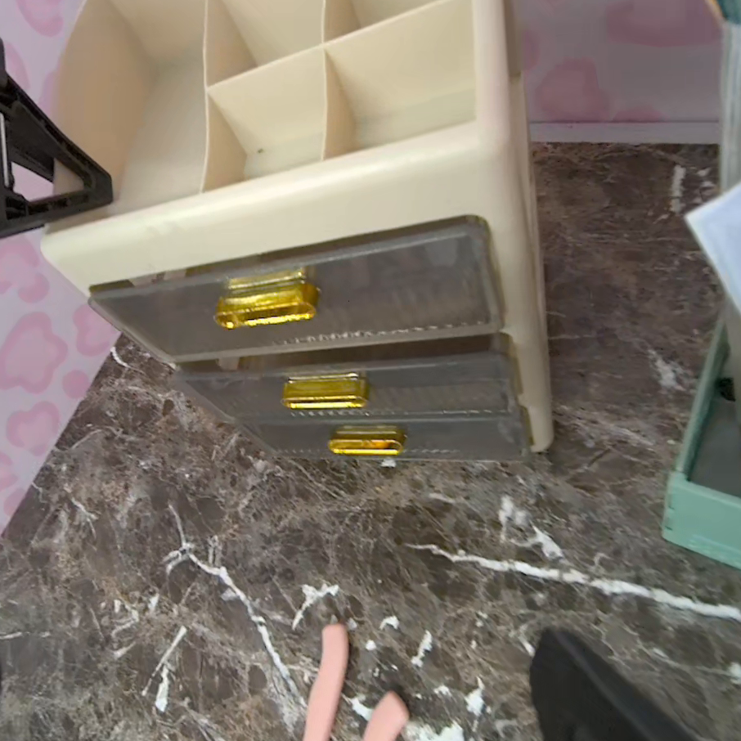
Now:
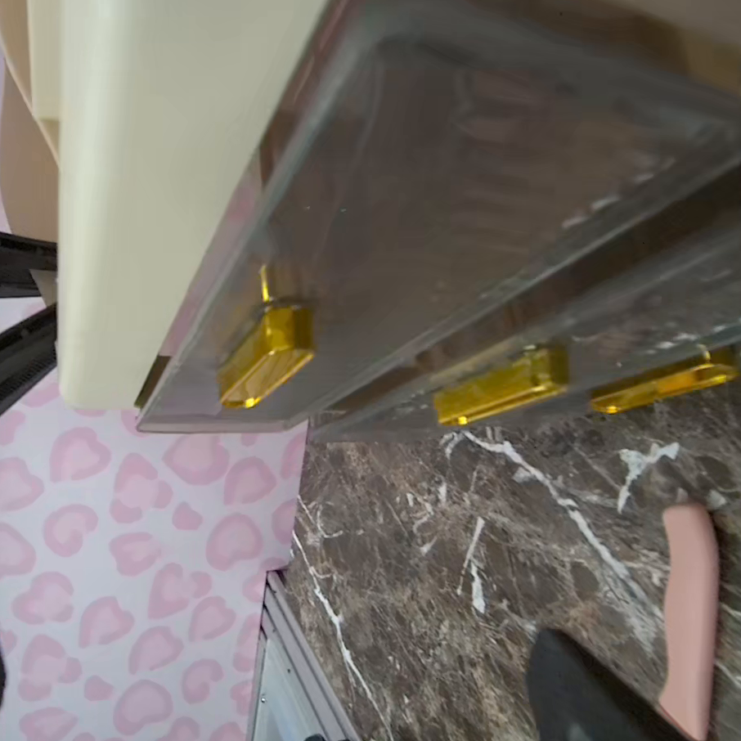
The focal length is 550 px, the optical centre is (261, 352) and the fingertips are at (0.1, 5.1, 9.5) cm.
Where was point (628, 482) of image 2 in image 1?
[303, 607]
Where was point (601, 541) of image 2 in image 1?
[275, 649]
